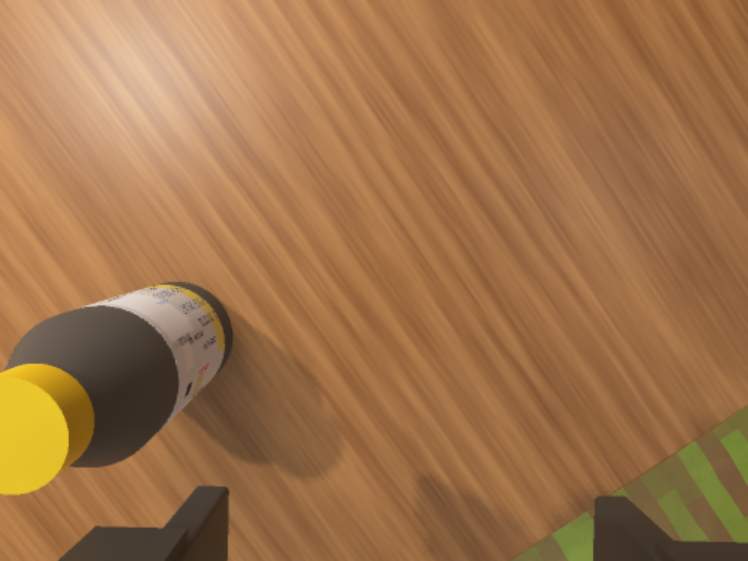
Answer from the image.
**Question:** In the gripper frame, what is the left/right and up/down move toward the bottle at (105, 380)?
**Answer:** left by 0.084 m, up by 0.034 m

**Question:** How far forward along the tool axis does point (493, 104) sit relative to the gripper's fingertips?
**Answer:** 0.111 m

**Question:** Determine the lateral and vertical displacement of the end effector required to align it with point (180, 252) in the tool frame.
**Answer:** left by 0.097 m, up by 0.073 m

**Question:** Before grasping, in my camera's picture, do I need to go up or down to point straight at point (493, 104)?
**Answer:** up

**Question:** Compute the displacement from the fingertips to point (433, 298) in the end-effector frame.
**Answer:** right by 0.017 m, up by 0.052 m, forward by 0.119 m

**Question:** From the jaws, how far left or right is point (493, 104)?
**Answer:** right by 0.043 m

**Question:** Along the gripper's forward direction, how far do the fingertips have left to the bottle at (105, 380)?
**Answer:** 0.017 m

